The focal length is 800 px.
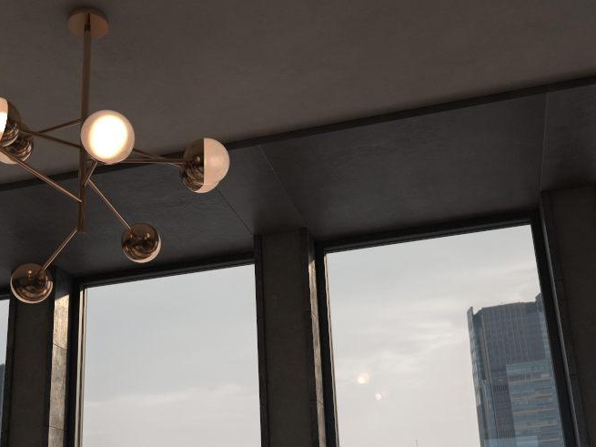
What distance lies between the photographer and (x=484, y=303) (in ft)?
17.5

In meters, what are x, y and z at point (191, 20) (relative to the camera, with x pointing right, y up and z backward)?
(-0.46, 0.88, -3.60)

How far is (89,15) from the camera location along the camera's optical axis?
3.48 m

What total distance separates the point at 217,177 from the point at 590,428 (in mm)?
2771

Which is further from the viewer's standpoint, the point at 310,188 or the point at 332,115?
the point at 310,188

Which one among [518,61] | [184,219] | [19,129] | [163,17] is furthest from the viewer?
[184,219]

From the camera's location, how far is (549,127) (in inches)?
178

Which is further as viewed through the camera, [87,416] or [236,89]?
[87,416]

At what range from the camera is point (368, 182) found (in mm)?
4988

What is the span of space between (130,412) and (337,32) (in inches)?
127

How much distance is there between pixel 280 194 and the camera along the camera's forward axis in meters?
5.07

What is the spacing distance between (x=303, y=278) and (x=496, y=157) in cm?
147

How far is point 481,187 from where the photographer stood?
16.8ft

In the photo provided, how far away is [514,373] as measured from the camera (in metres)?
5.10

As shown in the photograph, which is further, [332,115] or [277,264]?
[277,264]

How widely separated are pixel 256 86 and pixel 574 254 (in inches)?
91.4

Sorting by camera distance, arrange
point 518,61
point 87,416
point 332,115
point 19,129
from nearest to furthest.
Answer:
point 19,129
point 518,61
point 332,115
point 87,416

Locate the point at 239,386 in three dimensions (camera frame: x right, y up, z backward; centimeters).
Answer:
(-41, -113, -551)

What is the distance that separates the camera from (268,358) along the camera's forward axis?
5.26m

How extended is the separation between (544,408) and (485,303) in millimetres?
777

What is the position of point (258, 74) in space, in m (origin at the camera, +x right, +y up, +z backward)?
(-0.19, 0.72, -3.99)

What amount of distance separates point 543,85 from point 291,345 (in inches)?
87.7

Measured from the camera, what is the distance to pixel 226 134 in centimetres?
448
